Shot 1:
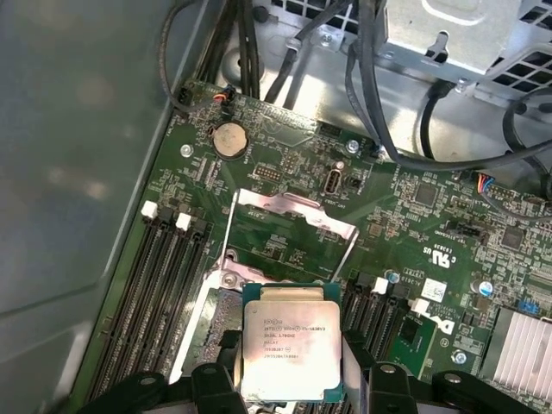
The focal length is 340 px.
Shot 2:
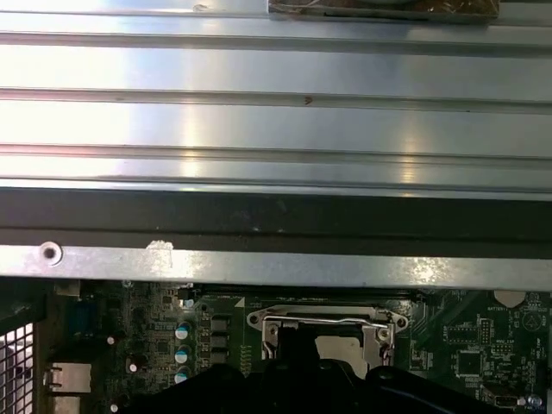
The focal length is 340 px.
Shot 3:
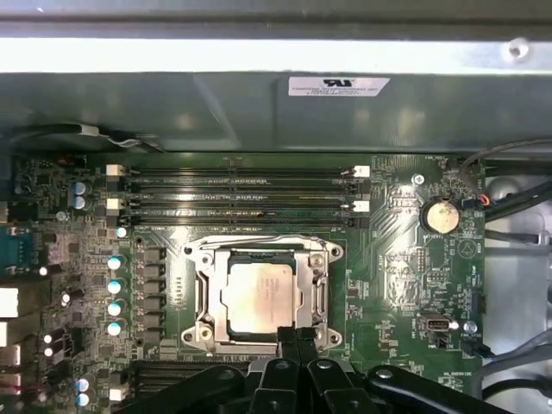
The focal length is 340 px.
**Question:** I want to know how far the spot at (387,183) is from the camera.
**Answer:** ~21.8 cm.

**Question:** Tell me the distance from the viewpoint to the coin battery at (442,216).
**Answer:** ~21.2 cm.

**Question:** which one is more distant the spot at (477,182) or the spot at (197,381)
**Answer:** The spot at (477,182).

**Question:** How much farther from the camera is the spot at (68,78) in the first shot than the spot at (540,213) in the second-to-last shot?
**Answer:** 5.0 cm.

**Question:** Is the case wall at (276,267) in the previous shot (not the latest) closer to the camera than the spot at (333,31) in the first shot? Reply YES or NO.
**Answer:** YES.

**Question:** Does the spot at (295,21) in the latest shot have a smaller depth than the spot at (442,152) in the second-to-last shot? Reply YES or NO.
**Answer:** YES.

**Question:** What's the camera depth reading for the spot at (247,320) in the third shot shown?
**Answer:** ~21.1 cm.

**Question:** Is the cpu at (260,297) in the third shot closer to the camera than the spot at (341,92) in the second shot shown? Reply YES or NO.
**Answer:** YES.

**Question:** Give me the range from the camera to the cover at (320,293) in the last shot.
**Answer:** ~21.2 cm.

